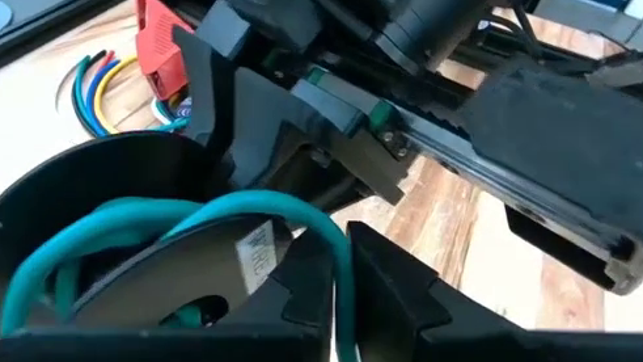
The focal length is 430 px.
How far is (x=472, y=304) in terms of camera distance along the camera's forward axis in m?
0.065

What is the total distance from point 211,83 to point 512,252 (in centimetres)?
28.3

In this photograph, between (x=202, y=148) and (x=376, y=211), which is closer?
(x=202, y=148)

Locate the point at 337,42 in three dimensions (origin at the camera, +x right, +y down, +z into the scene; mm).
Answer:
(4, -38, 115)

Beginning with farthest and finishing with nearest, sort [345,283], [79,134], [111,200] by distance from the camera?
[79,134], [111,200], [345,283]

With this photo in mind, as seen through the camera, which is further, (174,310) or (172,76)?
(172,76)

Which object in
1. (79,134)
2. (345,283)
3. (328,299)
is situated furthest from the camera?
(79,134)

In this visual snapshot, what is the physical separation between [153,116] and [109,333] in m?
0.351

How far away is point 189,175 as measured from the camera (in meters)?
0.121

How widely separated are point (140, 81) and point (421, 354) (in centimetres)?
38.8

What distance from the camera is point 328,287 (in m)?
0.071

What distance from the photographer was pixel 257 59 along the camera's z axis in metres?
0.124

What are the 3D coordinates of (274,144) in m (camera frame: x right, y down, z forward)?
(-0.013, -0.010, 0.113)

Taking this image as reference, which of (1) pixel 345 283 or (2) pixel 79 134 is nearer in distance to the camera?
(1) pixel 345 283

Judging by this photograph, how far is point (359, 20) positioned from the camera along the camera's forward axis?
0.366 ft

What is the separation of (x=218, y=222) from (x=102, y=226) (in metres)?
0.030

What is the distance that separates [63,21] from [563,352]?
1.745 feet

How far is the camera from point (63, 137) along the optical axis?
1.061 ft

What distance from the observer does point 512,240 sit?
33.5 cm

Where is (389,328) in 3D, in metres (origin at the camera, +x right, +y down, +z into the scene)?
(0.011, 0.023, 0.068)

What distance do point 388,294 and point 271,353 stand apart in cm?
3.8

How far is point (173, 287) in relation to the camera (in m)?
0.100

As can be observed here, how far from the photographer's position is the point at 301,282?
71 millimetres
